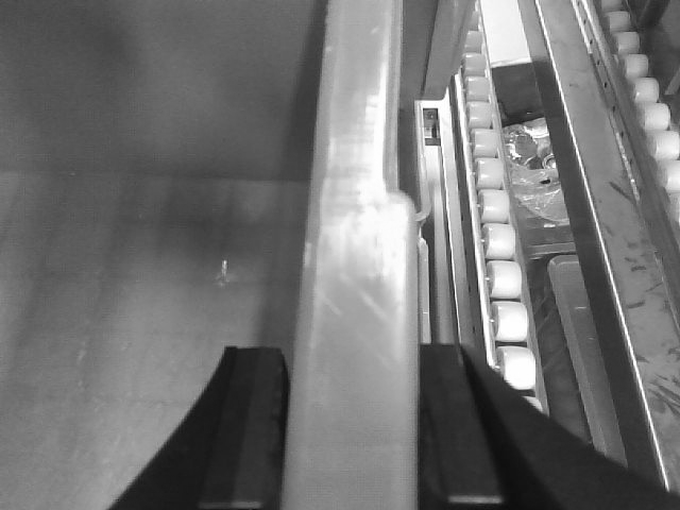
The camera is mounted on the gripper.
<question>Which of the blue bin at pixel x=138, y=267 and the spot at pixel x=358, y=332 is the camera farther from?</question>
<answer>the blue bin at pixel x=138, y=267</answer>
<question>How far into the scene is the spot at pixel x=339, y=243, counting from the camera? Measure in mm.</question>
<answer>103 mm</answer>
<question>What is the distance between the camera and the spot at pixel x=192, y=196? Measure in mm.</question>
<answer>303 mm</answer>
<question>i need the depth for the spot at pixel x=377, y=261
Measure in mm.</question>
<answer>101 mm</answer>
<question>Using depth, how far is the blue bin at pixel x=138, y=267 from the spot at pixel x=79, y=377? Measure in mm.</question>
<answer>62 mm</answer>
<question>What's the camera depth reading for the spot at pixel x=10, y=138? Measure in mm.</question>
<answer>275 mm</answer>
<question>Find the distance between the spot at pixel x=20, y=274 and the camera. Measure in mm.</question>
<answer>285 mm</answer>
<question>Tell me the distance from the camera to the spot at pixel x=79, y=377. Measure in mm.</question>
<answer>259 mm</answer>
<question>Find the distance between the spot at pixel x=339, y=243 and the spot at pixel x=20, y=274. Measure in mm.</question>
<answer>251 mm</answer>
